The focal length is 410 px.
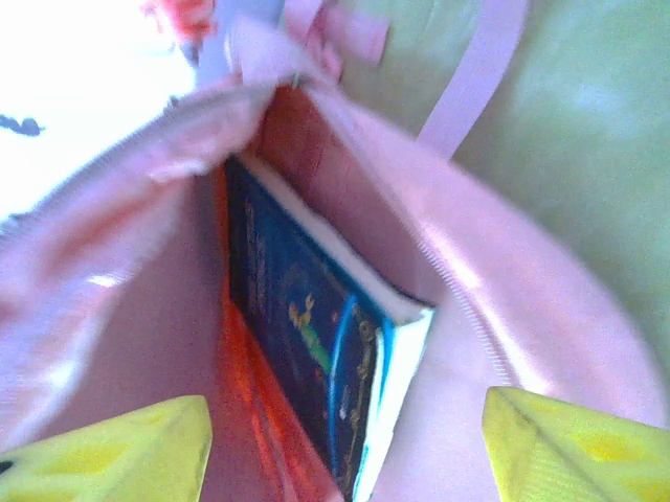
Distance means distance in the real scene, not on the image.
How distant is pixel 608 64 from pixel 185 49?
36.7 cm

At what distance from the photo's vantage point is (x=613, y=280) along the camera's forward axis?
0.156m

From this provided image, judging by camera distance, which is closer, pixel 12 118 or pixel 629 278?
pixel 629 278

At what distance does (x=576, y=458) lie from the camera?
61 mm

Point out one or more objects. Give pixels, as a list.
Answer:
- backpack (493,345)
- dark navy book (304,336)

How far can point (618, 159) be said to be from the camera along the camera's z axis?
0.495ft

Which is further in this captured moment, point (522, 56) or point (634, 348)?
point (522, 56)

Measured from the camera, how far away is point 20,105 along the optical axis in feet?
1.253

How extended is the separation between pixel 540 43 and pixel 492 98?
0.030m

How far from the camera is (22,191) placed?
0.464 metres

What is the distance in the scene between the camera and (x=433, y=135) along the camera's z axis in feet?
0.748

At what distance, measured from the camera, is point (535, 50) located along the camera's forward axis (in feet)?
0.570

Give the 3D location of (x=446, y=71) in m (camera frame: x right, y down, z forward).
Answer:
(0.058, -0.096, 0.216)

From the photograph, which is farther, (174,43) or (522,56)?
(174,43)

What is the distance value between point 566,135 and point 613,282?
0.204 ft

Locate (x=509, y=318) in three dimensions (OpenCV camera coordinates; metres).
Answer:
(0.067, 0.026, 0.160)

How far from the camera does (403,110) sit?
0.812 ft

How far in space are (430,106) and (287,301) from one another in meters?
0.137
